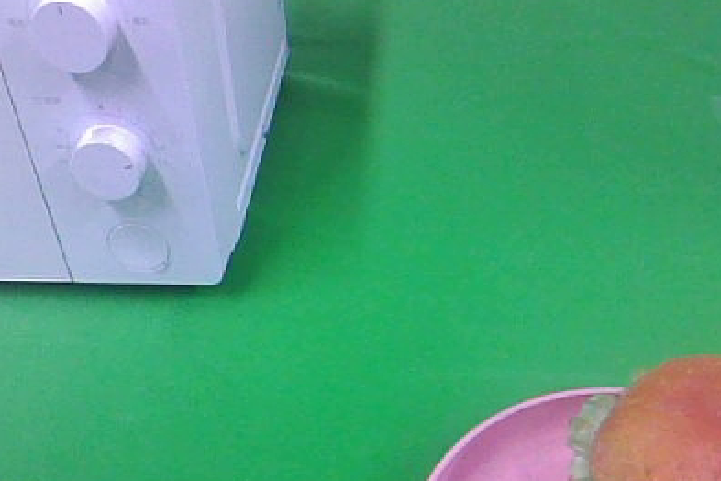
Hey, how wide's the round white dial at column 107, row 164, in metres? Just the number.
0.035

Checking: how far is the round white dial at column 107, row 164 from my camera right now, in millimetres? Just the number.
464

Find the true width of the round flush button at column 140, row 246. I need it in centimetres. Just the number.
3.4

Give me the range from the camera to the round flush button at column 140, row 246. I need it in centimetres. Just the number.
52.2

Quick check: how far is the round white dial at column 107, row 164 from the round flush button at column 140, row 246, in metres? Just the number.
0.069

